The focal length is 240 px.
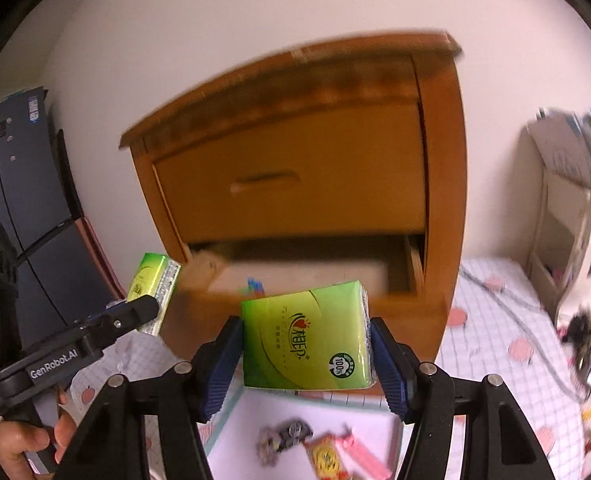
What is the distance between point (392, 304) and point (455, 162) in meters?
0.164

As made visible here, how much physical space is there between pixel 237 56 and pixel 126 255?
1.223 m

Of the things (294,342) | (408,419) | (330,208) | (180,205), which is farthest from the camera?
(180,205)

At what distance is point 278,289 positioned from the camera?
1.266ft

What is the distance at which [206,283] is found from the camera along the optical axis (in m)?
0.433

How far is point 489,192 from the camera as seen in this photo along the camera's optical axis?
0.493 meters

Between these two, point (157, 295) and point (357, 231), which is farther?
point (357, 231)

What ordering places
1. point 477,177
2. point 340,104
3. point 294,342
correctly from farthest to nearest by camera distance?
point 477,177 → point 340,104 → point 294,342

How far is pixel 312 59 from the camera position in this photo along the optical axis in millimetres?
193

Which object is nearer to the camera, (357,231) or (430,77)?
(430,77)

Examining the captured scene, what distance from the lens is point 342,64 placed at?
19.7cm

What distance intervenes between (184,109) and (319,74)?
7.01 inches

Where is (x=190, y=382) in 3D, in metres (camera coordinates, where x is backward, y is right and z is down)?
(-0.066, -0.036, 0.047)

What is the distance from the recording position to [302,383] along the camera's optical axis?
8.7cm

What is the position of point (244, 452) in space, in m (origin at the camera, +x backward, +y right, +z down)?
(-0.279, -0.088, 0.345)

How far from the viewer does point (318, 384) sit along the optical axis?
0.085 metres

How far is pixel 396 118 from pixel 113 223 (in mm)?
1424

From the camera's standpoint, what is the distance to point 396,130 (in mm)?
217

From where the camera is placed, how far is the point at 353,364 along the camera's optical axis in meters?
0.083

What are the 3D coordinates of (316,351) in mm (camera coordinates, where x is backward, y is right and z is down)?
(-90, 8, 44)

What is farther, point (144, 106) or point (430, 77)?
point (144, 106)

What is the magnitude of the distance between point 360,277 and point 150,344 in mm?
594

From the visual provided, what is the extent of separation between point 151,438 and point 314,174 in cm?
55.8
